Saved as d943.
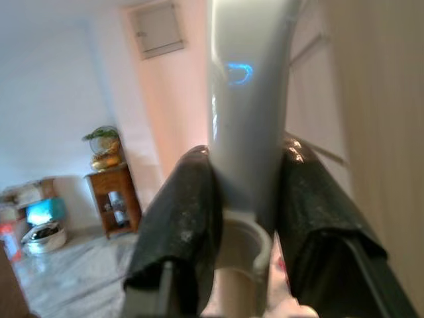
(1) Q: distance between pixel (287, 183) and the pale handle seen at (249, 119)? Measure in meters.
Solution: Approximately 0.019 m.
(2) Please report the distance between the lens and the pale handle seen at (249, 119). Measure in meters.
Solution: Approximately 0.064 m.
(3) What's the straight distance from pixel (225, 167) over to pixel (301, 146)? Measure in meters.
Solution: Approximately 0.022 m.
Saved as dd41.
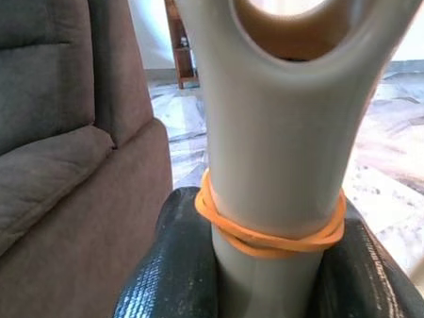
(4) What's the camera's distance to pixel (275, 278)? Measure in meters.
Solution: Approximately 0.064 m.
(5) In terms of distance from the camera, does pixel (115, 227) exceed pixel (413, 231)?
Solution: Nope.
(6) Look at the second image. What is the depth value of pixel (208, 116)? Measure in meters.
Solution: Approximately 0.061 m.
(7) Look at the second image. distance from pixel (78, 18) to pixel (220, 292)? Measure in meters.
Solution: Approximately 0.868 m.
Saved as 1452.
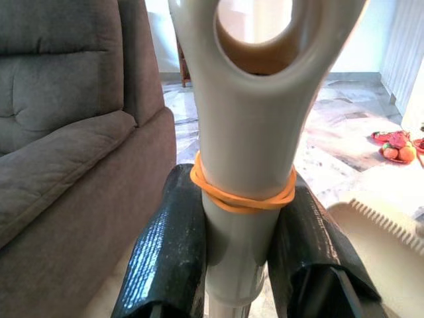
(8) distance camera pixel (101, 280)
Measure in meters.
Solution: Approximately 0.789 m.
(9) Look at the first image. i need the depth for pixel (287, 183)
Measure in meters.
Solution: Approximately 0.068 m.
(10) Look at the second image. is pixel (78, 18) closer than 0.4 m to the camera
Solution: Nope.
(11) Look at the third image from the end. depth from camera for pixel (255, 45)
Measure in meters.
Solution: Approximately 0.061 m.
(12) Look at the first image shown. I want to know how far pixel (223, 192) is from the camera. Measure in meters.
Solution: Approximately 0.070 m.
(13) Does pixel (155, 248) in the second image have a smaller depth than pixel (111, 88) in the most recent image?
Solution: Yep.
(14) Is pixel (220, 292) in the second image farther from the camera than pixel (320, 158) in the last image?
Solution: Nope.
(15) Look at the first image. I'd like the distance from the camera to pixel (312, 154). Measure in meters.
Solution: Approximately 0.072 m.
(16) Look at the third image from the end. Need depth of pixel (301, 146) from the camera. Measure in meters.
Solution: Approximately 0.073 m.
